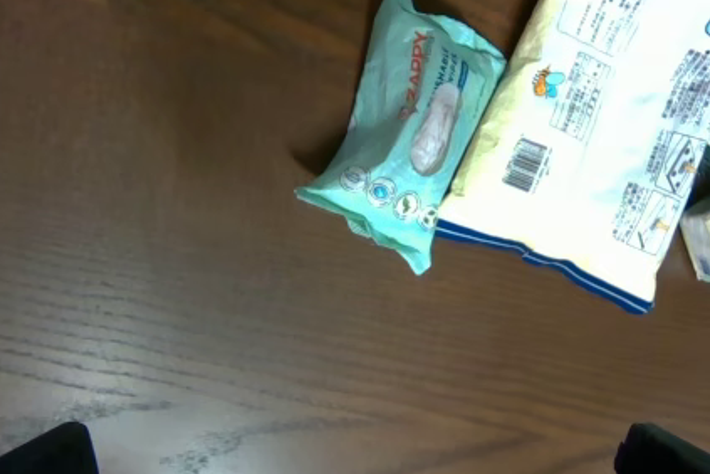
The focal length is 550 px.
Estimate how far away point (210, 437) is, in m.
0.283
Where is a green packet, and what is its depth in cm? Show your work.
Pixel: (435, 66)
Opposite edges: (360, 234), (456, 23)
Span in pixels = sqrt((456 - 360)^2 + (234 - 23)^2) = 232 px
Real span ≈ 11.4 cm
Depth = focal length * real span / span in pixels = 550 * 11.4 / 232 = 27.0 cm
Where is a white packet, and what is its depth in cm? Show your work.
Pixel: (573, 182)
Opposite edges: (509, 65), (703, 144)
Span in pixels = sqrt((703 - 509)^2 + (144 - 65)^2) = 209 px
Real span ≈ 10.5 cm
Depth = focal length * real span / span in pixels = 550 * 10.5 / 209 = 27.6 cm
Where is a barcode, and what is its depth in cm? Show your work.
Pixel: (527, 158)
Opposite edges: (517, 187), (534, 143)
Span in pixels = sqrt((534 - 517)^2 + (187 - 143)^2) = 47 px
Real span ≈ 2.3 cm
Depth = focal length * real span / span in pixels = 550 * 2.3 / 47 = 26.9 cm
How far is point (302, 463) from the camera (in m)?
0.299
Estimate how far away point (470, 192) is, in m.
0.278
